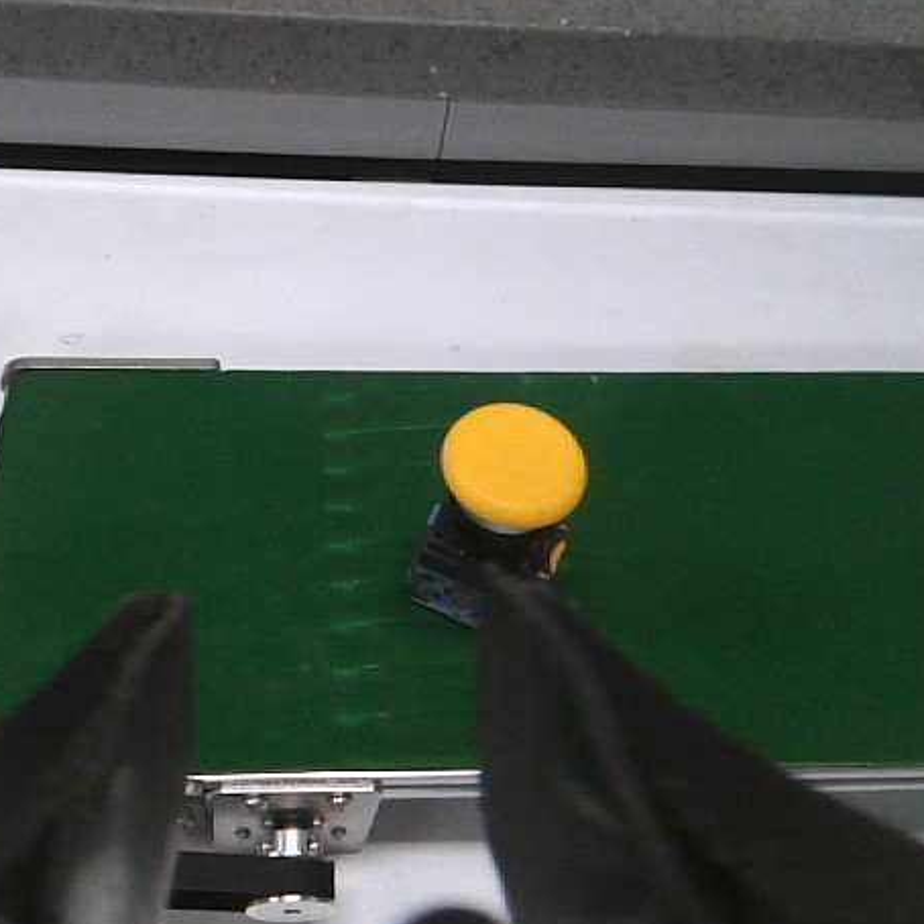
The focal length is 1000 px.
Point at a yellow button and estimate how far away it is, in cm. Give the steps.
Position in the image: (513, 465)
Edges: (446, 480), (581, 450)
Size in the image = sqrt((581 - 446)^2 + (480 - 450)^2) = 138 px
Real size ≈ 3.9 cm
Distance from the camera = focal length * real size / size in the image = 1000 * 3.9 / 138 = 28.3 cm
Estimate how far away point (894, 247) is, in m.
0.527
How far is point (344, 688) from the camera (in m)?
0.298
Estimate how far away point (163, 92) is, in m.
0.496
